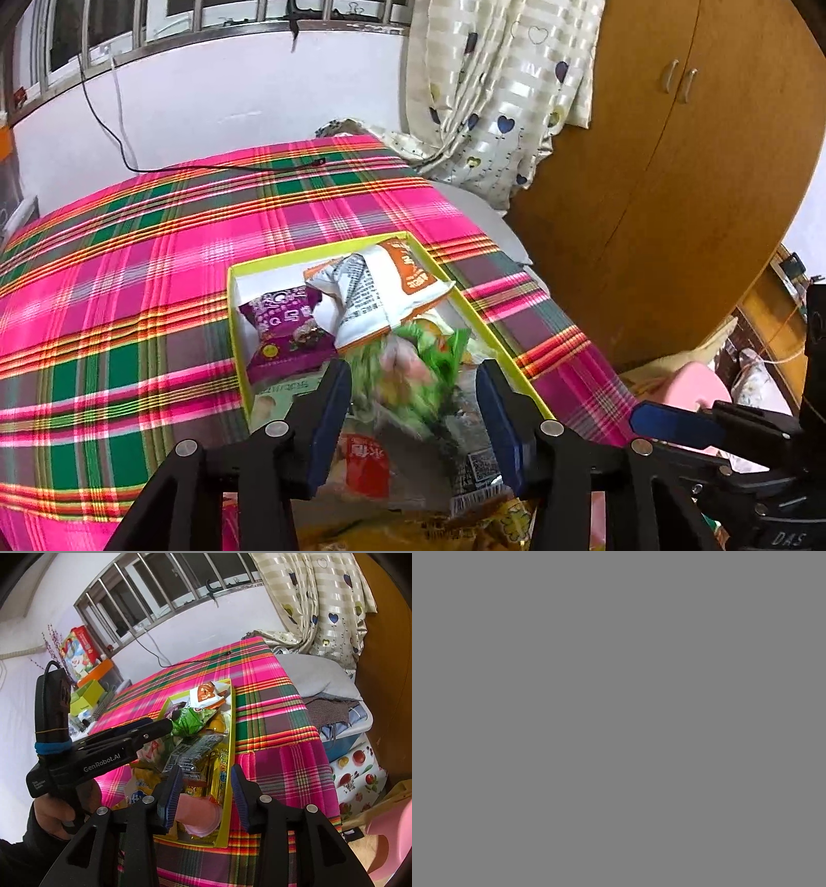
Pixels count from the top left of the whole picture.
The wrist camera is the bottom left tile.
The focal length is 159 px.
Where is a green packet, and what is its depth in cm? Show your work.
Location: (193, 720)
Endpoints: (192, 735), (195, 708)
Size in the image = √((195 − 192)² + (735 − 708)²) = 27 px
Real size ≈ 3.7 cm
Depth = focal length × real size ÷ size in the image = 159 × 3.7 ÷ 27 = 21.8 cm
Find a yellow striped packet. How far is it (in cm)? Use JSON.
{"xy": [219, 779], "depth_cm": 17.2}
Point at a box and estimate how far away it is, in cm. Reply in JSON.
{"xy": [226, 810], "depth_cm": 14.3}
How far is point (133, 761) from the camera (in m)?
0.222
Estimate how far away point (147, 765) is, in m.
0.210
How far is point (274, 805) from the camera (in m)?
0.069
